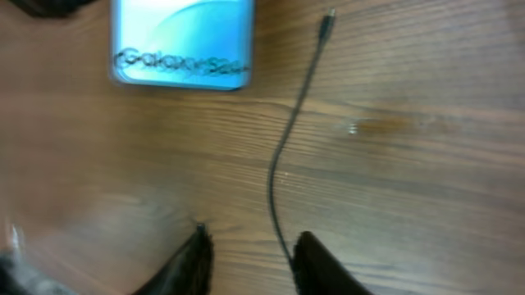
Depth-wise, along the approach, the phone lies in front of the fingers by 9.5 cm.
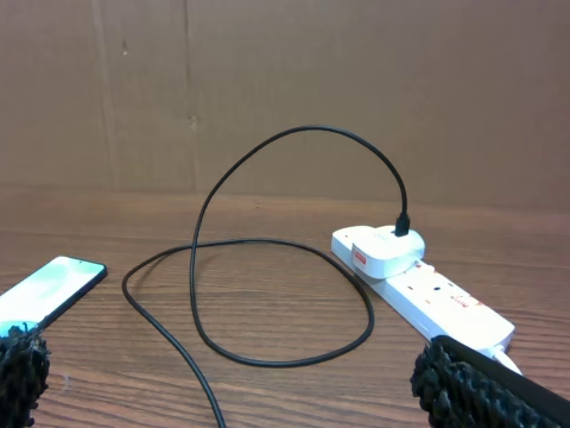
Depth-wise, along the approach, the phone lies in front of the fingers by 23.5 cm.
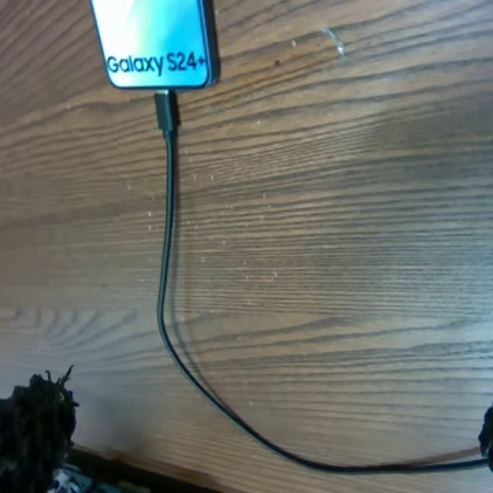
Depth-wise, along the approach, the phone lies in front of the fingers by 18.2 cm.
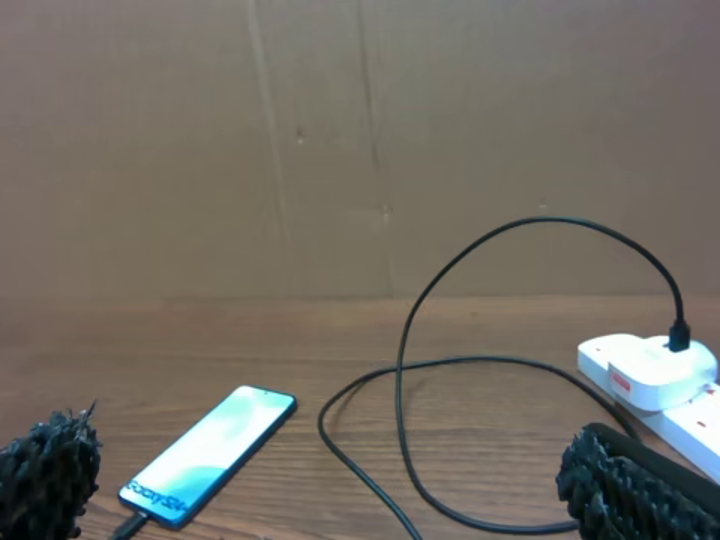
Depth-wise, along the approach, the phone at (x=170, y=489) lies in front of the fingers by 20.0 cm.
